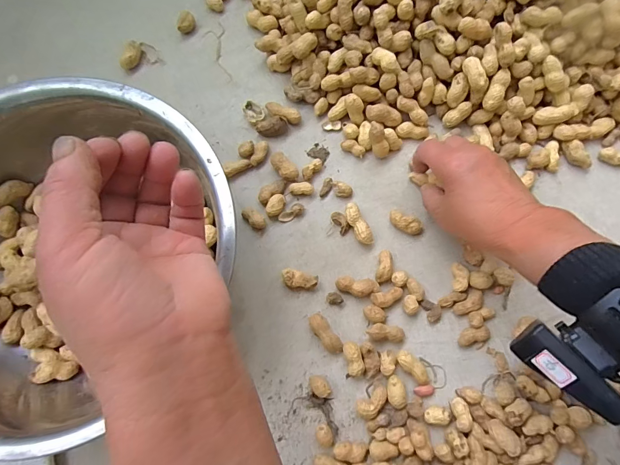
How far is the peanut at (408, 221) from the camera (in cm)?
34.9
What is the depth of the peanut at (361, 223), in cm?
34.8
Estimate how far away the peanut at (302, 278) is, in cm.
33.6
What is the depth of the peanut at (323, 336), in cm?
32.4
